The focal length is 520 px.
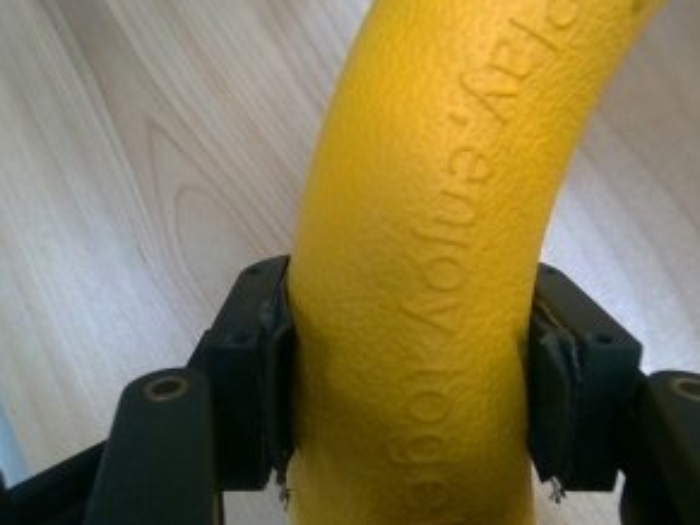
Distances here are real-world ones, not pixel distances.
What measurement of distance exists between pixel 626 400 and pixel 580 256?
0.105 metres

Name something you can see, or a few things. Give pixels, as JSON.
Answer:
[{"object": "yellow ring", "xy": [434, 268]}]

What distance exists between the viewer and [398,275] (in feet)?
0.220

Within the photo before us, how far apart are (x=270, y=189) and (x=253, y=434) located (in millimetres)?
124

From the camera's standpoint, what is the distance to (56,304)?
193 millimetres

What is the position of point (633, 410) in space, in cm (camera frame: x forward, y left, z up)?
(6.9, -3.8, -2.0)

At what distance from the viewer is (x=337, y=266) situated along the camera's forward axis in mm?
71

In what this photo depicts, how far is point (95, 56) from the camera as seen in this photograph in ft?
0.673

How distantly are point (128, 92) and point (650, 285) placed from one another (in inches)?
7.71

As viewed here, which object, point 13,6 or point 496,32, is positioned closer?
point 496,32

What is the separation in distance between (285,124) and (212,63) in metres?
0.038

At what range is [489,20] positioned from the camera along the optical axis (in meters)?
0.060

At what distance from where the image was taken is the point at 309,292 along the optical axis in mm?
76

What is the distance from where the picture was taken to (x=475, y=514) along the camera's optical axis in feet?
0.233

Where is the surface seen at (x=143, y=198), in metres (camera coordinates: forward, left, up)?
(0.193, 0.076, 0.024)

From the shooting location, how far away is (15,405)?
7.49 inches

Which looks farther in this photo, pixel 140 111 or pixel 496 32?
pixel 140 111

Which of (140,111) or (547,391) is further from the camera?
(140,111)
